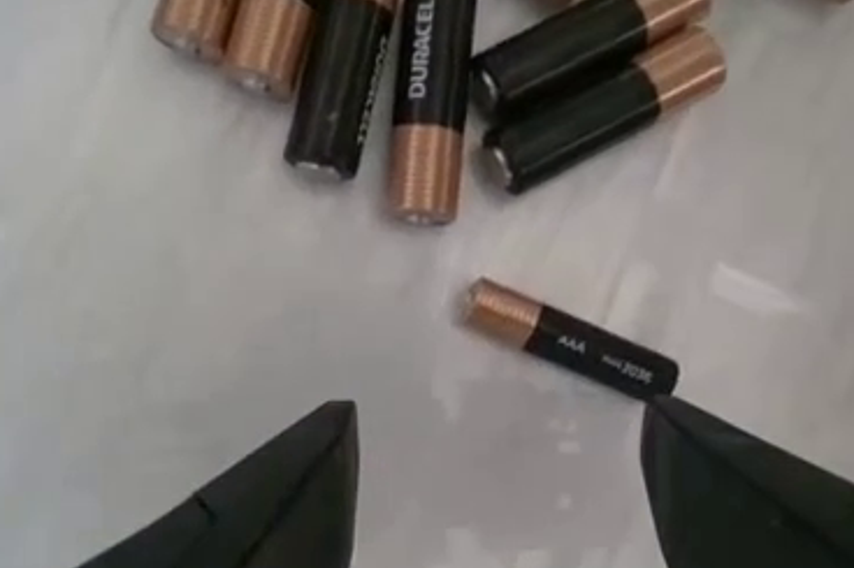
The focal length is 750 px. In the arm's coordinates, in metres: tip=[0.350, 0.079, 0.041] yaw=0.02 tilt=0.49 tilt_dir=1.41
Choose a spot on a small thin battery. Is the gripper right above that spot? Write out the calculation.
Small thin battery: pixel (520, 323)
Spot straight below the gripper: (463, 428)
Offset right in the image ≈ 0.010 m
Offset up in the image ≈ 0.020 m
Image right, in the arm's axes = (cos(yaw), sin(yaw)) = (cos(0.02), sin(0.02)) = (1.000, 0.020)
Image up, in the arm's axes = (-sin(yaw), cos(yaw)) = (-0.020, 1.000)
Move = offset right × image right + offset up × image up = 0.010 × (1.000, 0.020) + 0.020 × (-0.020, 1.000) = (0.010, 0.020) m
New position = tip + move = (0.350, 0.079) + (0.010, 0.020) = (0.360, 0.099) m
Distance to move = √(0.010² + 0.020²) = 0.022 m
Lined up (within 0.02 m)? 0.022 ≥ 0.02, so no
